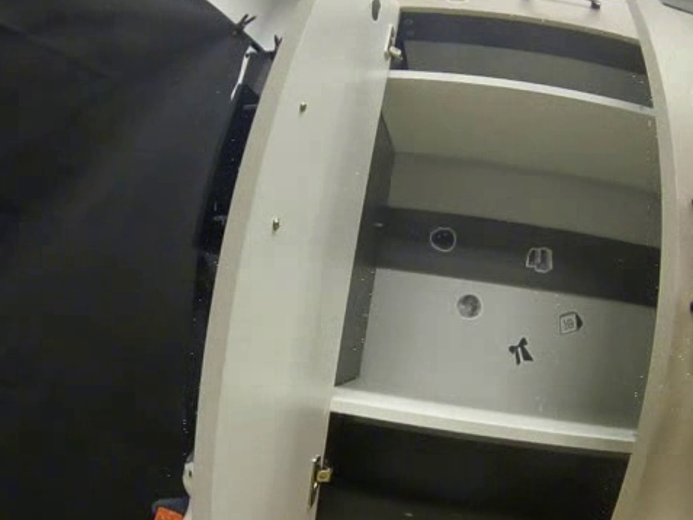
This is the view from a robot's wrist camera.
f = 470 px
Would you say pixel column 346, row 204 lies more than 20 centimetres from where the camera is? Write 1 for yes and 0 for no. 1
Estimate how far from the lens pixel column 472, row 39 is. Answer in a sentence. Seen from the camera, pixel column 472, row 39 lies at a depth of 60.2 centimetres.
From the camera, how far is pixel column 19, row 221? Answer in a sentence. The distance between the lens and pixel column 19, row 221 is 67.1 centimetres.
Give me the range from the camera to pixel column 472, row 148. Answer in a sentence. From the viewpoint of this photo, pixel column 472, row 148 is 69.3 centimetres away.
Hey, which is nearer the camera, pixel column 490, row 458 or pixel column 254, row 353? Answer in a sentence. Of pixel column 490, row 458 and pixel column 254, row 353, the camera is closer to pixel column 254, row 353.
Depth estimate for pixel column 385, row 337, please. Answer in a sentence. From the viewpoint of this photo, pixel column 385, row 337 is 72.1 centimetres away.
Between pixel column 385, row 337 and pixel column 254, row 353, how far is it? Answer in a sentence. Measured in 3D, the distance from pixel column 254, row 353 to pixel column 385, row 337 is 49.0 centimetres.
